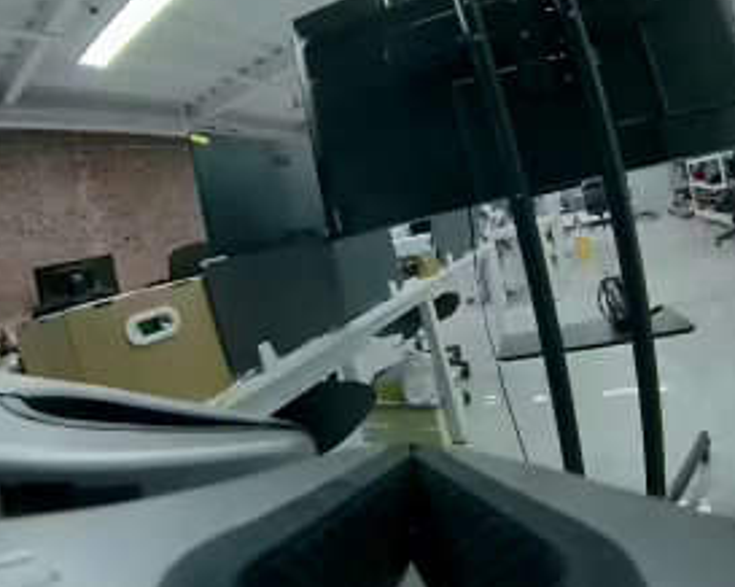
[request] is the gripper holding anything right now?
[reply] no, nothing
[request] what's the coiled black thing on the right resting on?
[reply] the coiled black thing is on a dark flat shelf attached to the stand.
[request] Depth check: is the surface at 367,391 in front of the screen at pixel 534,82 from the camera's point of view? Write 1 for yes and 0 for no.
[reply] 0
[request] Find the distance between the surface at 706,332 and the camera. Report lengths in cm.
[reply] 179.4 cm.
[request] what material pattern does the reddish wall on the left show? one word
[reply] brick
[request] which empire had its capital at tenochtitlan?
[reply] tenochtitlan was the capital of the aztec empire.
